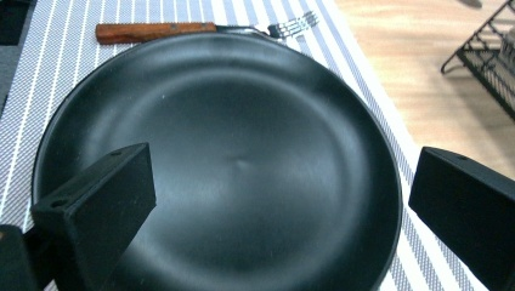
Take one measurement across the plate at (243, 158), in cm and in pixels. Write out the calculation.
Physical size ≈ 21.1 cm
Edge pixels: (35, 162), (395, 162)
Apparent size = 395 - 35 = 360 px
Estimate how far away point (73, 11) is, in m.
0.23
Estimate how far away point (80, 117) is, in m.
0.16
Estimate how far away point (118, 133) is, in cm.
17.0
